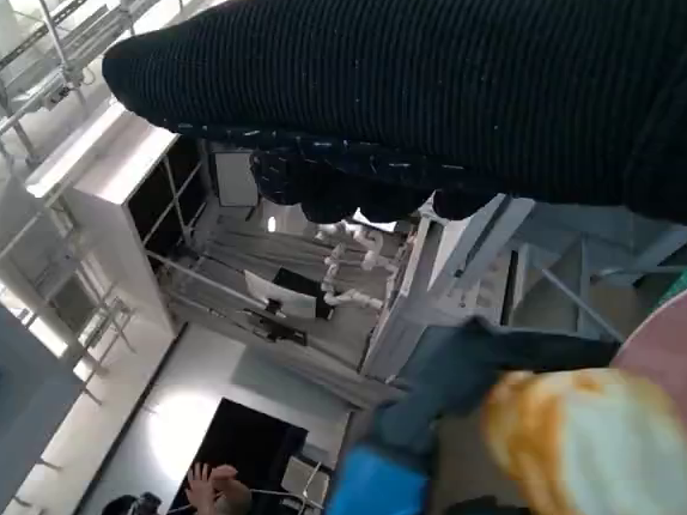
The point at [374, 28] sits 0.071 m from the camera.
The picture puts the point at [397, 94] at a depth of 0.072 m.
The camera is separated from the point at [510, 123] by 0.069 m.
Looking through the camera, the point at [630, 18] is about 0.060 m away.
